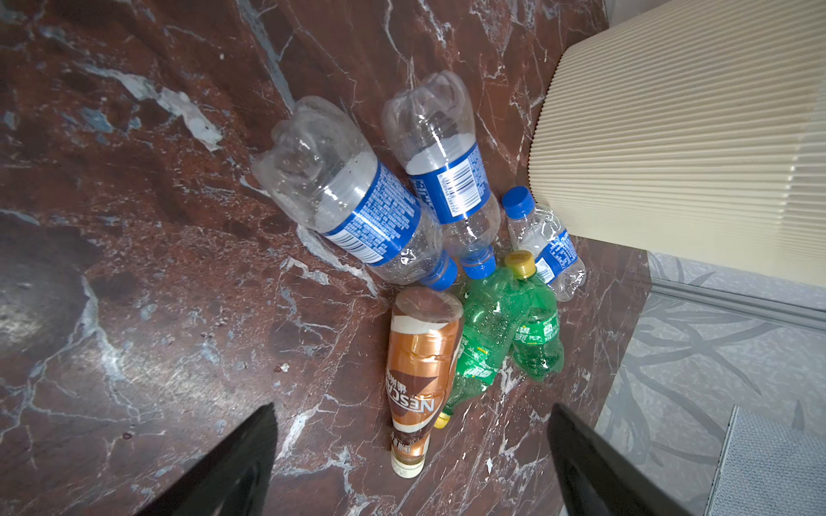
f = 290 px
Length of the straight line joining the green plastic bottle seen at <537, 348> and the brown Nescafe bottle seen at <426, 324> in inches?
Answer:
7.4 inches
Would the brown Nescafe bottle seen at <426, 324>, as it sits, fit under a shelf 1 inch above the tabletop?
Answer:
no
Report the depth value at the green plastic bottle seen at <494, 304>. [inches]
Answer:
10.6 inches
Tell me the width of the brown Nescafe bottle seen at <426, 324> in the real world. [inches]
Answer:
2.0 inches
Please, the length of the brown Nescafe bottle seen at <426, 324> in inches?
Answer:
6.6 inches
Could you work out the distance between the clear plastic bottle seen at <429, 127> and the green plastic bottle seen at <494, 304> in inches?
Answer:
6.2 inches
